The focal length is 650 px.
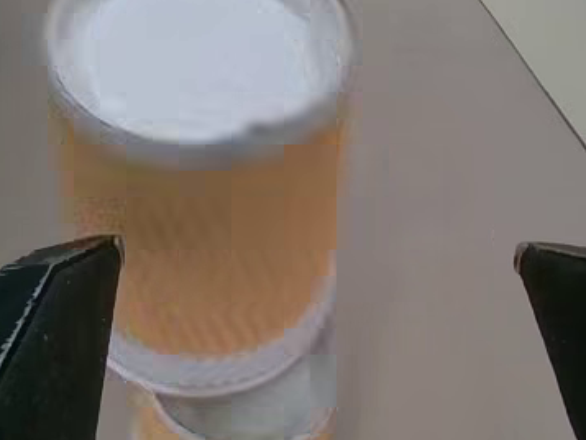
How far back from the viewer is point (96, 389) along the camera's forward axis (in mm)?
87

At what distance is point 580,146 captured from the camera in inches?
12.94

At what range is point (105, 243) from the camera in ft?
0.317

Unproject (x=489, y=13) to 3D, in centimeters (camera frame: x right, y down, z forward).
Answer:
(11.5, -12.0, 38.0)

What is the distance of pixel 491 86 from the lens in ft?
1.131

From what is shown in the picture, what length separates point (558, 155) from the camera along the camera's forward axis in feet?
1.061

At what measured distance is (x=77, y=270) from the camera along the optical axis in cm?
8.0

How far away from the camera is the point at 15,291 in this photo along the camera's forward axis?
71 millimetres

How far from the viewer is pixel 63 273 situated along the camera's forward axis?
0.250 ft

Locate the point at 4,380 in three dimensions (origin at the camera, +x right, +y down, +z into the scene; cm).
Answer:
(-2.7, 1.5, 6.0)

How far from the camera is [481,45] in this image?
363 millimetres
